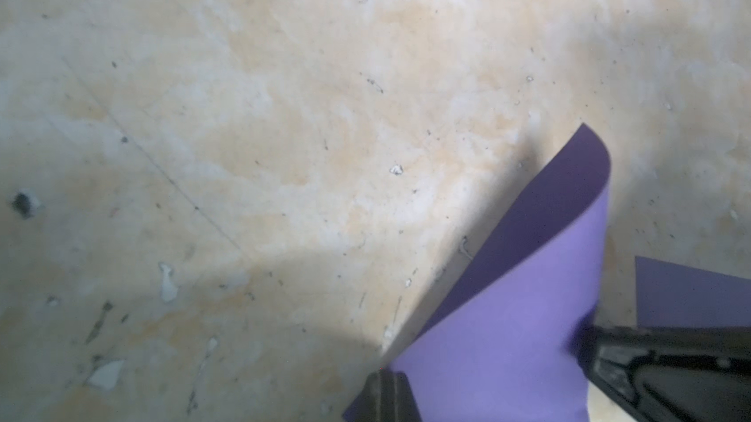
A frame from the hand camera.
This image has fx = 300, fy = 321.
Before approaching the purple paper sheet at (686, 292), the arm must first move five inches to the right and zero inches up.
